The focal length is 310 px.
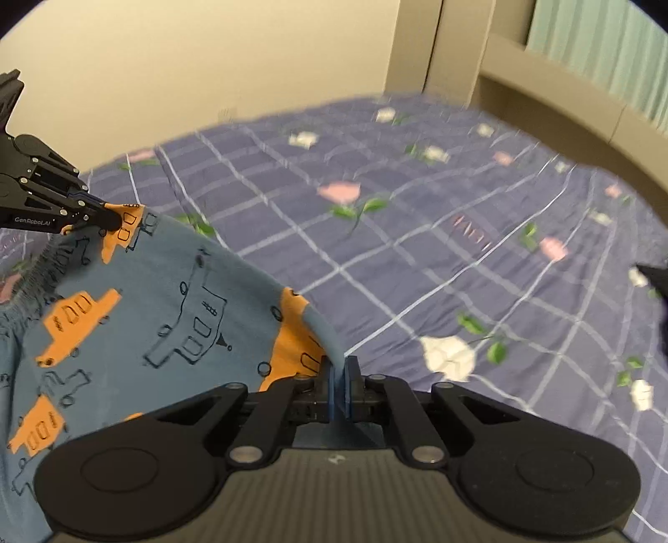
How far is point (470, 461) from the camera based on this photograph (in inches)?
2.00

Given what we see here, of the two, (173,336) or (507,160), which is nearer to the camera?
(173,336)

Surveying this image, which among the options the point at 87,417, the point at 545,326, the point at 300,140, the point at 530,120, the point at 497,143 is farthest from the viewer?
the point at 530,120

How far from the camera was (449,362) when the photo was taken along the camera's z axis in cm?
22.4

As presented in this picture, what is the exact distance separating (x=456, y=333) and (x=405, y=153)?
34.4cm

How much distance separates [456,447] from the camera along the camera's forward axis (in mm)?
65

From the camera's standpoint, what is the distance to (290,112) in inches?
22.56

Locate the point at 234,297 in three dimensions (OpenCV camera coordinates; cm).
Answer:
(-6.2, 0.4, 18.0)

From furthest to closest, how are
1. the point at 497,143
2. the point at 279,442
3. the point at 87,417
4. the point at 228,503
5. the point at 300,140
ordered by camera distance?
the point at 497,143 > the point at 300,140 > the point at 87,417 > the point at 279,442 > the point at 228,503

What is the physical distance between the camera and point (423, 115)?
660mm

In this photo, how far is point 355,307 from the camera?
255mm

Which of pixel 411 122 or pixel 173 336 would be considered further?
pixel 411 122

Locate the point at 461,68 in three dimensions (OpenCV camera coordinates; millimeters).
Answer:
(611, -1096, 1151)

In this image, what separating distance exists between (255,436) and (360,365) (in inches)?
6.42

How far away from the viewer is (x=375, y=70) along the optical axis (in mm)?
1433

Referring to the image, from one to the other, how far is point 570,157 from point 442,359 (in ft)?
4.89

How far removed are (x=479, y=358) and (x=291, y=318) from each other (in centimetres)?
15.8

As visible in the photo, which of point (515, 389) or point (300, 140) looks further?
point (300, 140)

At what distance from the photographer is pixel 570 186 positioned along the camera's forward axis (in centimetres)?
53.7

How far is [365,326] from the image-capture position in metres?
0.24

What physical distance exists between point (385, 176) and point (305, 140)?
15.9 cm

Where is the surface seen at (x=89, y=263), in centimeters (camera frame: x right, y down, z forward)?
(-21.8, -2.3, 20.7)

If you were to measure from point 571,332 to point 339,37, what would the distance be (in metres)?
1.60
